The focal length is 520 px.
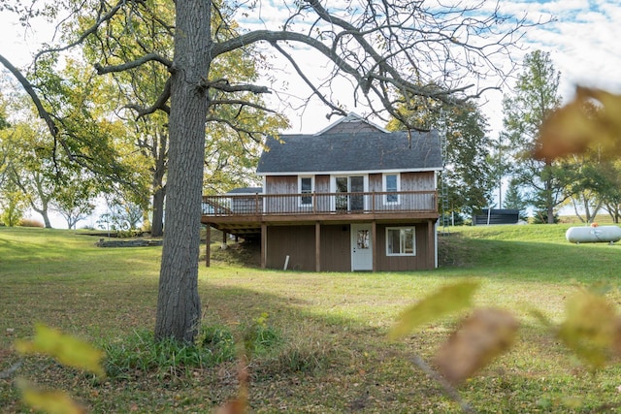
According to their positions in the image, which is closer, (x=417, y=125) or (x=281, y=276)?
(x=417, y=125)

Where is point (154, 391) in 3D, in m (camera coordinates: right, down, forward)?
(-1.58, 1.87, 5.25)

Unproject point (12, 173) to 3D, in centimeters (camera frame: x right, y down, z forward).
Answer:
(-1992, -227, 3450)

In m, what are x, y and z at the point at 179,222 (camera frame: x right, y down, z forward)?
(-1.62, 0.19, 6.42)

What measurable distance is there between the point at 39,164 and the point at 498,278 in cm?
1255

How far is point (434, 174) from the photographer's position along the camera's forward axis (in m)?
21.3

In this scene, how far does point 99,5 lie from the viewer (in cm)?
938

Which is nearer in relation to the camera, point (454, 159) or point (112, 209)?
point (112, 209)

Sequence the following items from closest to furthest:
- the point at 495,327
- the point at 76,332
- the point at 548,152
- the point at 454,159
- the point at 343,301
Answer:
the point at 495,327, the point at 548,152, the point at 76,332, the point at 343,301, the point at 454,159

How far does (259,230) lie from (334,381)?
18.0 meters

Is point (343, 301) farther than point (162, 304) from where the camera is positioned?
Yes

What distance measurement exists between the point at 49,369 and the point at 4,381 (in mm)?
624

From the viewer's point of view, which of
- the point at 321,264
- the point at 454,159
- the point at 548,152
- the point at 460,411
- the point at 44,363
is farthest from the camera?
the point at 454,159

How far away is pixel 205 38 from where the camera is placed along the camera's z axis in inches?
263

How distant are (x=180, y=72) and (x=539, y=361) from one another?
219 inches

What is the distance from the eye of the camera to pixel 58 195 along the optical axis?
11.9m

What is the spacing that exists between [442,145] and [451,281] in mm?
29609

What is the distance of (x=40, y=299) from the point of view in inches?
441

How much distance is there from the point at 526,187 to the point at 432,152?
70.2 ft

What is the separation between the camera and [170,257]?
6414mm

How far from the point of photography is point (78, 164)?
11570mm

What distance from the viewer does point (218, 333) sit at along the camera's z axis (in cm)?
680

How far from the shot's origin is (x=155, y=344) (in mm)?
6121
